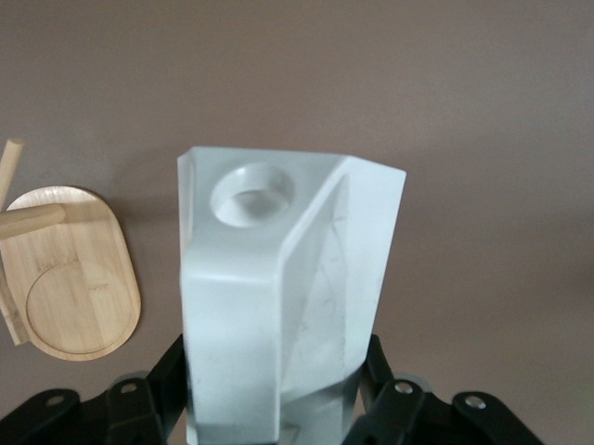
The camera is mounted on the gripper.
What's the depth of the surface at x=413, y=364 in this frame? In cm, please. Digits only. 56.4
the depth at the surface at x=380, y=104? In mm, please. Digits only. 495
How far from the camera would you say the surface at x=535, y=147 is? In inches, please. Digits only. 21.9
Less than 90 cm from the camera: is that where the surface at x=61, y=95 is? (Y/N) Y.
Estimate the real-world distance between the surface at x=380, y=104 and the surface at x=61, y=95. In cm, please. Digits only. 39.6
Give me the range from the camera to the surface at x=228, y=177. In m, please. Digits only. 0.117
